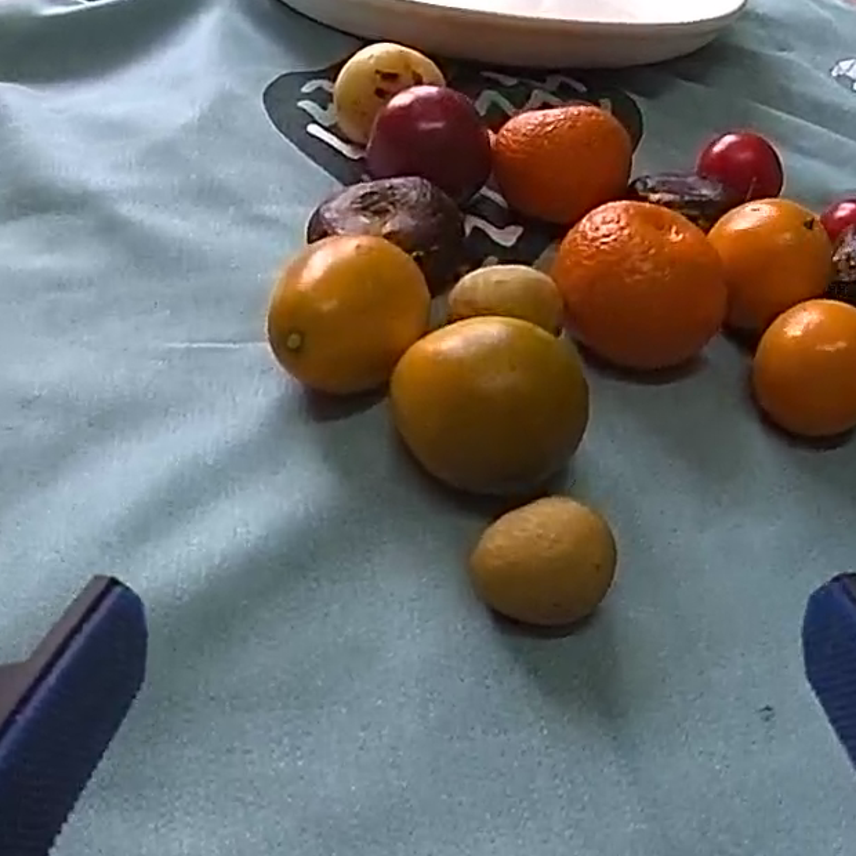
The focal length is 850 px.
will need to grip the small green fruit, how wide is it
[inches] Round it. Just the number.
1
What distance is the small green fruit from the camera at? [inches] Round it. Just the number.
6
